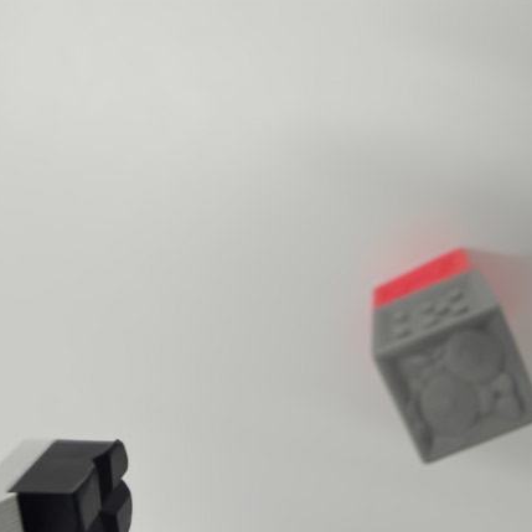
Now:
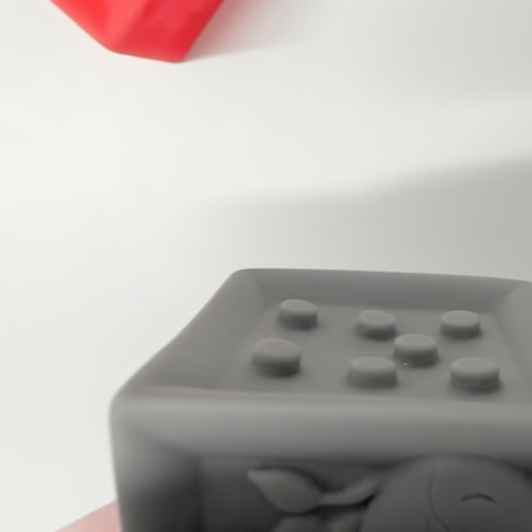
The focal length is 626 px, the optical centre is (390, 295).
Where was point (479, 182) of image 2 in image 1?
out of view
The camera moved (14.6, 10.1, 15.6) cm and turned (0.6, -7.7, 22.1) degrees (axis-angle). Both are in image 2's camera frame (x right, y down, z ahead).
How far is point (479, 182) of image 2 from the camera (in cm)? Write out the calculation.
Match in image 1: out of view, so can't triangulate
Depth ~ 21.3 cm
